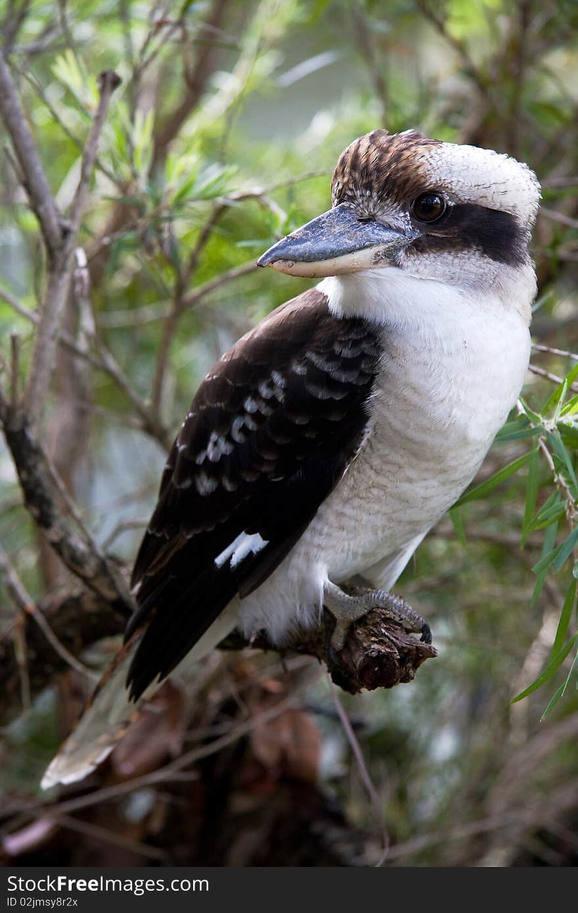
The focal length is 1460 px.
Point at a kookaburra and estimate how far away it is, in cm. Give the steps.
Location: (335, 417)
Opposite edges: (79, 778), (509, 157)
Size in the image = √((509 − 79)² + (778 − 157)²) = 755 px
Physical size ≈ 36.0 cm
Depth = focal length × physical size / size in the image = 1460 × 36.0 / 755 = 69.6 cm
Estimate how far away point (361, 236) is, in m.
0.658
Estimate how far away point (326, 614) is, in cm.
72.8
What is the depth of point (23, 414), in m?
0.735
